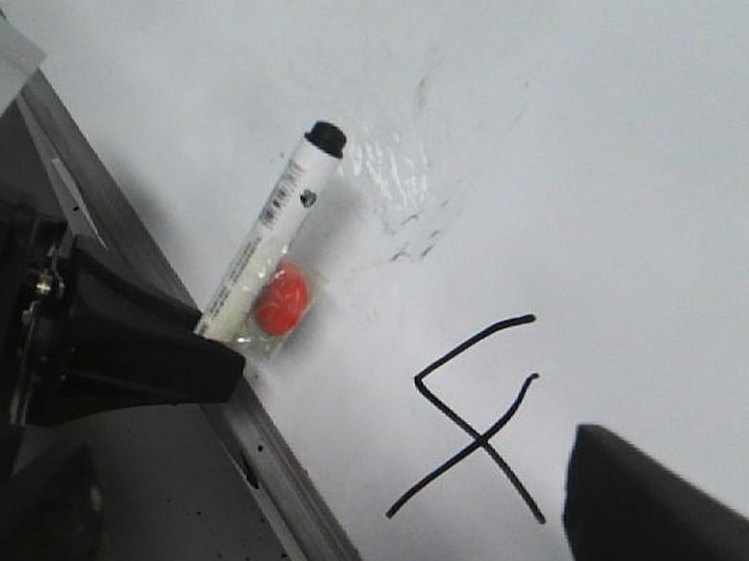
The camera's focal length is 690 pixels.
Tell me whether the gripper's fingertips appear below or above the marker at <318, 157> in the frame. In the frame, the gripper's fingertips are below the marker at <318, 157>.
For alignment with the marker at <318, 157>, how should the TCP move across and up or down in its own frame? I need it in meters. It's 0.005 m to the left and 0.030 m up in the gripper's frame.
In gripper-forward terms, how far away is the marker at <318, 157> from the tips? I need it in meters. Looks like 0.152 m.
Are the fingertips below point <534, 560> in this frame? No.
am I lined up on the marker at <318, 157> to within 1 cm No
